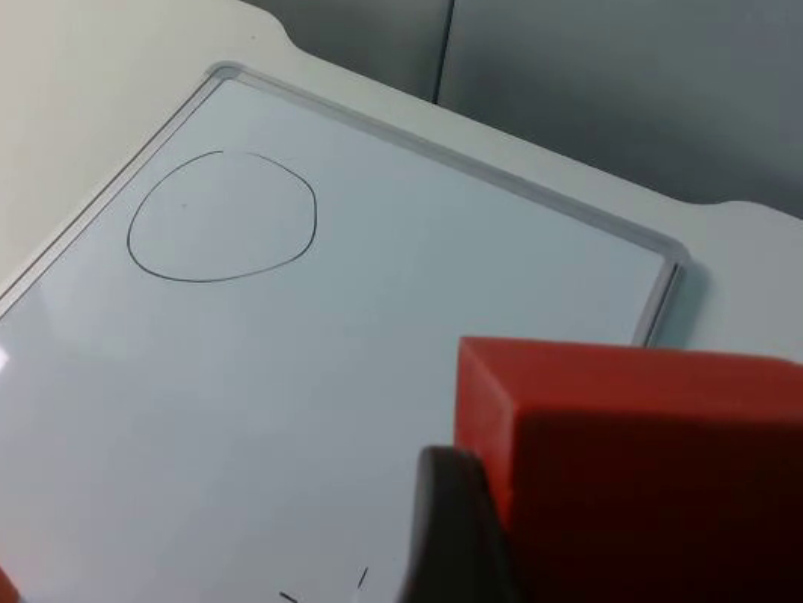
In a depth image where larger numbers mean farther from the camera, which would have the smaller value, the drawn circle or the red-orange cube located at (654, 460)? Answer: the red-orange cube
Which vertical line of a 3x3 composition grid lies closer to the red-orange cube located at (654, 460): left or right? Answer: right
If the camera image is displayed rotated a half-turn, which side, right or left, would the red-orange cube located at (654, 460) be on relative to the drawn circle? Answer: left
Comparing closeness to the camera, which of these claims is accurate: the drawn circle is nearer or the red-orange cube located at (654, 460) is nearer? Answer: the red-orange cube is nearer
